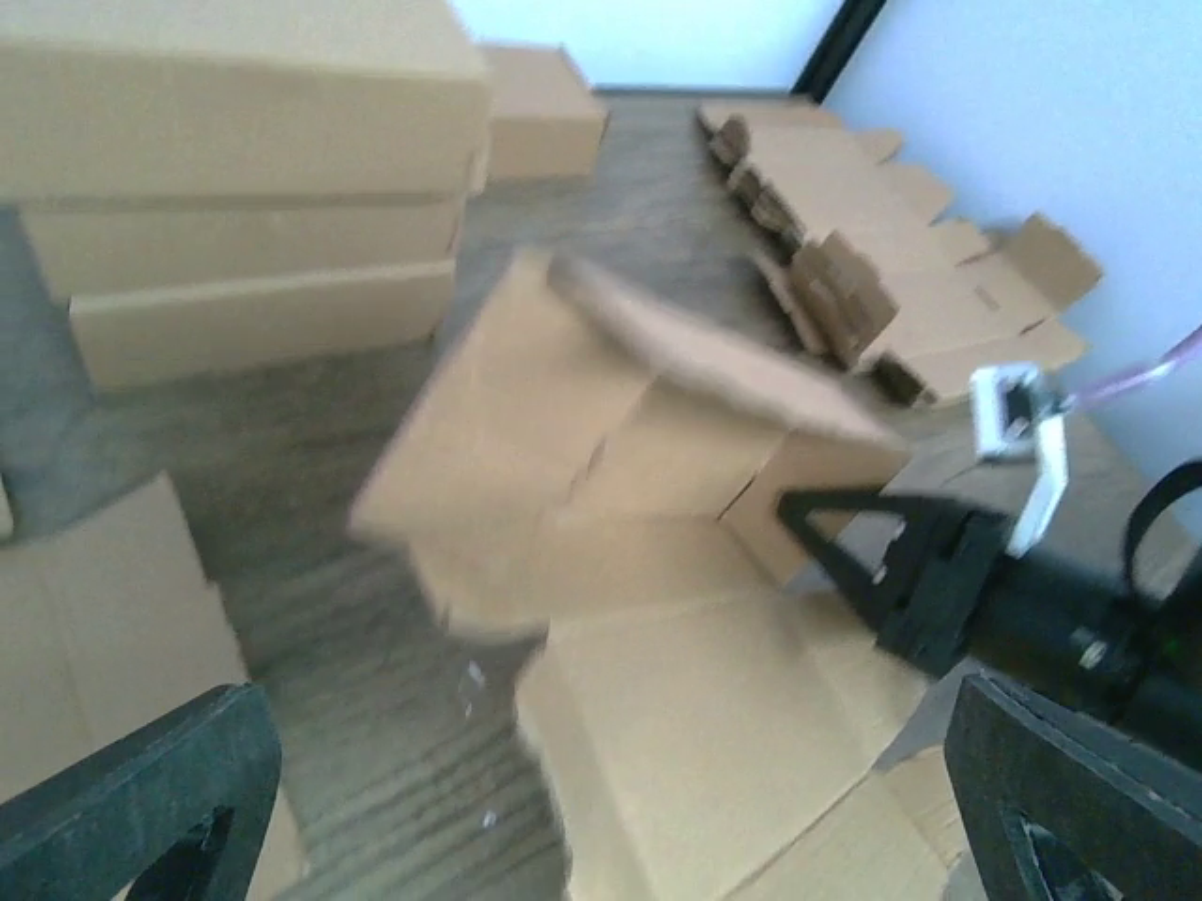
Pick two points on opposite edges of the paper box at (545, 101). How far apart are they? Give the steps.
Real span ≈ 10.3 cm
Opposite edges: (542, 48), (550, 177)
Span in the image = √((550 - 542)² + (177 - 48)²) = 129 px
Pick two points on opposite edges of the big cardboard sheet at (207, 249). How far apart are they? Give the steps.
Real span ≈ 18.0 cm
Opposite edges: (35, 254), (456, 242)
Span in the image = √((456 - 35)² + (254 - 242)²) = 421 px
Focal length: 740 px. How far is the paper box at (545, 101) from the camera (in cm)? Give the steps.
Depth = focal length × real span / span in the image = 740 × 10.3 / 129 = 59.1 cm
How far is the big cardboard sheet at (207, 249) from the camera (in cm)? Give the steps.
Depth = focal length × real span / span in the image = 740 × 18.0 / 421 = 31.6 cm
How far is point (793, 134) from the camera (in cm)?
70.6
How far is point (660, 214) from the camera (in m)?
0.605
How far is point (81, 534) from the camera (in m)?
0.315
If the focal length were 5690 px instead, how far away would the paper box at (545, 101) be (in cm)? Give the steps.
Depth = focal length × real span / span in the image = 5690 × 10.3 / 129 = 454.3 cm
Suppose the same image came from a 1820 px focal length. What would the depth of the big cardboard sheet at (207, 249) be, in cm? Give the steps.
Depth = focal length × real span / span in the image = 1820 × 18.0 / 421 = 77.8 cm
